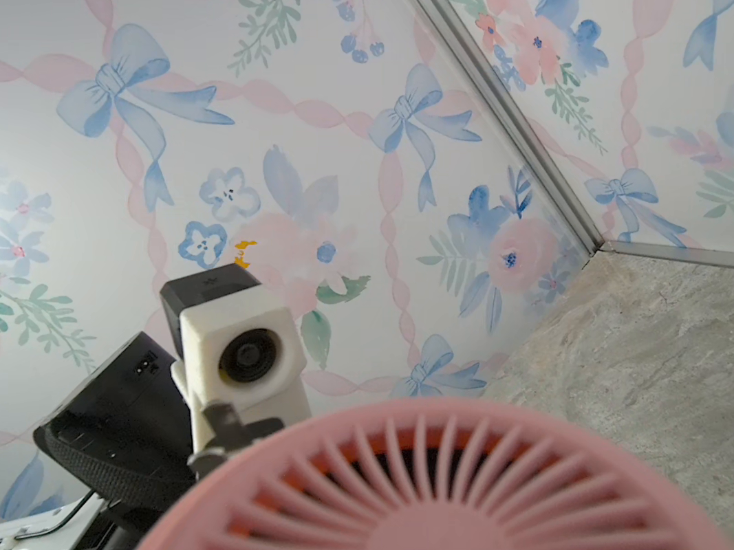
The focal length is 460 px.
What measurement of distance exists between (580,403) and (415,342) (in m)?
0.305

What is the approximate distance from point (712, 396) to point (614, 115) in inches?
13.79

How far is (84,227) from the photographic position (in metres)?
0.709

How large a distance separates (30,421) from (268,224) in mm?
416

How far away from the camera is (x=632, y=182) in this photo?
2.076 feet

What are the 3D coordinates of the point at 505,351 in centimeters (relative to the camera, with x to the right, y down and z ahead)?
(26.2, 13.6, 83.8)

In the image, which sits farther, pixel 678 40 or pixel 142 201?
pixel 142 201

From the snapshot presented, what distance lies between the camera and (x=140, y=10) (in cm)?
69.0

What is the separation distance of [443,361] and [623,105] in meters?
0.477

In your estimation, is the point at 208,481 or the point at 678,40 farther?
the point at 678,40

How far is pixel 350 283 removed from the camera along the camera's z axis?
2.550ft

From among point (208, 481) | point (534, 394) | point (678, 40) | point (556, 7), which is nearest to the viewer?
point (208, 481)

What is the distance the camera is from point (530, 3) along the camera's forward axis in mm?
581

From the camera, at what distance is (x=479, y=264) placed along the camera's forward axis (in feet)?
2.655

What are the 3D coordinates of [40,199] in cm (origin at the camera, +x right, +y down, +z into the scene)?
(-42.1, -9.0, 69.5)

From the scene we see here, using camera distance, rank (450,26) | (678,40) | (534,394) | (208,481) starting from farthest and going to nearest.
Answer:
1. (450,26)
2. (534,394)
3. (678,40)
4. (208,481)

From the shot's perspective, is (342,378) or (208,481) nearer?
(208,481)

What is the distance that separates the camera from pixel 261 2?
71.4 cm

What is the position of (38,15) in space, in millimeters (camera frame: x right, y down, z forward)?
(-400, -300, 670)

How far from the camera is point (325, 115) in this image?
744 millimetres

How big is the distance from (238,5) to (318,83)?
0.138 m

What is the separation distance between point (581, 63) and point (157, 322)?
2.233ft

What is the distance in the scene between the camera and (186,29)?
70.2cm
